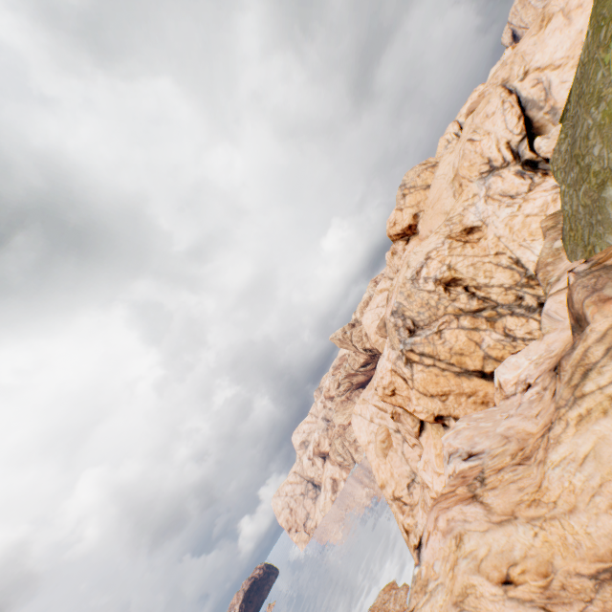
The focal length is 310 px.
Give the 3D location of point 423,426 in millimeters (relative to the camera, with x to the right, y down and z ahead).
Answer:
(14846, 15331, 38781)

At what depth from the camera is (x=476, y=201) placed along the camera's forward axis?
32562 mm

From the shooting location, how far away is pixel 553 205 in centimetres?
2648

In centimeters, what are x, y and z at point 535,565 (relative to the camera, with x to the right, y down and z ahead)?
(698, 791, 932)

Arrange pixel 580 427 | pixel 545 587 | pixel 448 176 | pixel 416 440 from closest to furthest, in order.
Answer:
pixel 545 587 < pixel 580 427 < pixel 448 176 < pixel 416 440

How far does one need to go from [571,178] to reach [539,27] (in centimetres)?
1788

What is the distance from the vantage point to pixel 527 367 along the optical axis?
776 inches

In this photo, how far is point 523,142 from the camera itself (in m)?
29.0

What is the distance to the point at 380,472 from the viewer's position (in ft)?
185

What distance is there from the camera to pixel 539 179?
28734 millimetres

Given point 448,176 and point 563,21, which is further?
point 448,176

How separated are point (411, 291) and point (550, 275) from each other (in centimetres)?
1229

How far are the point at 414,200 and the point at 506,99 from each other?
22489mm

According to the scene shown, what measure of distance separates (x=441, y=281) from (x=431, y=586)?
24.9 meters

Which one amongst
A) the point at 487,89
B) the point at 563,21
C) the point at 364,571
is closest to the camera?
the point at 563,21

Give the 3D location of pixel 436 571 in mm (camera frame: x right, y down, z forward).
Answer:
(4995, 10156, 11711)

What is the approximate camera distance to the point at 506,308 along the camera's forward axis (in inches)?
1089

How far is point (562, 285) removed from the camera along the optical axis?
18938 millimetres

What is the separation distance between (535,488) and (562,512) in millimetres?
1528

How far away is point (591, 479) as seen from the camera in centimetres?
993

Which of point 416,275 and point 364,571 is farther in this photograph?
point 364,571

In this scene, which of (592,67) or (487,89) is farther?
(487,89)

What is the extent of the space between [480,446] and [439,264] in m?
19.4
